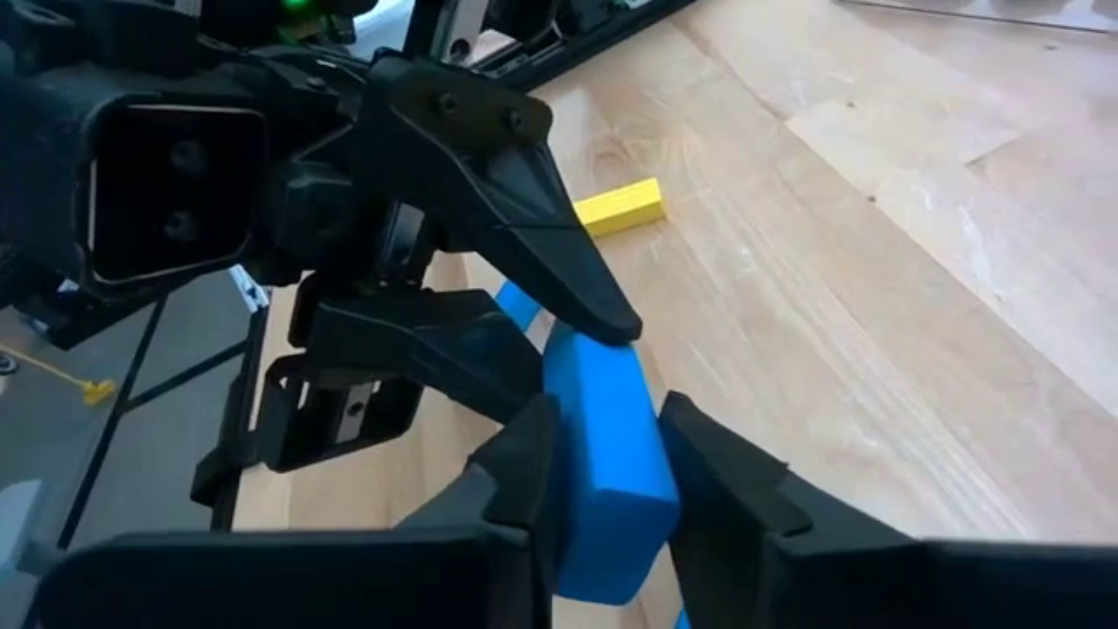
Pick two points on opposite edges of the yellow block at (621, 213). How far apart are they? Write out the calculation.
Actual span ≈ 2.9 cm
Edges: (614, 188), (627, 230)
Apparent span = √((627 − 614)² + (230 − 188)²) = 44 px
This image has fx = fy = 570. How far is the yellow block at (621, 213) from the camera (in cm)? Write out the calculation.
Depth = focal length × actual span ÷ apparent span = 570 × 2.9 ÷ 44 = 37.6 cm
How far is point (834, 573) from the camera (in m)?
0.048
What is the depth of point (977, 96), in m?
0.314
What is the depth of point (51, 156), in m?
0.116
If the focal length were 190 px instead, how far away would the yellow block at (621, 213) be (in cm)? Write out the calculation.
Depth = focal length × actual span ÷ apparent span = 190 × 2.9 ÷ 44 = 12.5 cm
